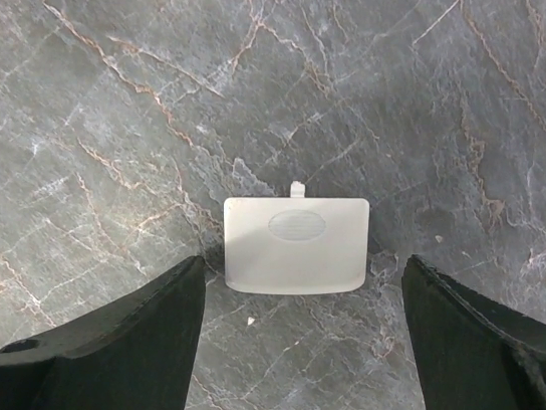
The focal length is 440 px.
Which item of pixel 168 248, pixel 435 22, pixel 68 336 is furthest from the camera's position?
pixel 168 248

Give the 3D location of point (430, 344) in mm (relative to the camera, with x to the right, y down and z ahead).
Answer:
(43, 38, 114)

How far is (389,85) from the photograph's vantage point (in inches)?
5.33

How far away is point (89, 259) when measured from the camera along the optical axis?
0.508 ft

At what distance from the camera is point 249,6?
129 millimetres

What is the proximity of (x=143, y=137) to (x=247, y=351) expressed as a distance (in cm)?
8.8

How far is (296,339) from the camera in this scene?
0.544ft

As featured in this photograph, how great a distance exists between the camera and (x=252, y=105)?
138 millimetres

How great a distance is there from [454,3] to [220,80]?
0.244ft

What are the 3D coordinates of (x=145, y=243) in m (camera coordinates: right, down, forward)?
(-0.044, 0.013, 0.153)

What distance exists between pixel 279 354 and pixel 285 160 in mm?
77

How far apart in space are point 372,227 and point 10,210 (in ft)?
0.399

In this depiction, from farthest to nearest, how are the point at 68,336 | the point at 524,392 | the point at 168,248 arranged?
the point at 168,248
the point at 68,336
the point at 524,392

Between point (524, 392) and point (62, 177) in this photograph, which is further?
point (62, 177)

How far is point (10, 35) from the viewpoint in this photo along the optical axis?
132 millimetres

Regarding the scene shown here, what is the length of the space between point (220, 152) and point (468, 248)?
0.095 meters

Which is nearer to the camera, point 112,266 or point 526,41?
point 526,41

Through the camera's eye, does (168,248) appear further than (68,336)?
Yes

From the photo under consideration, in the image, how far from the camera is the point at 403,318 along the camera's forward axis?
6.42 inches

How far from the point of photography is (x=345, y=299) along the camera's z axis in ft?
0.526

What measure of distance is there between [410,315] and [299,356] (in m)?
0.052

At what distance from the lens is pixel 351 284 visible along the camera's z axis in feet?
0.516

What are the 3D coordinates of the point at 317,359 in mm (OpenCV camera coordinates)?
(18, 61, 169)
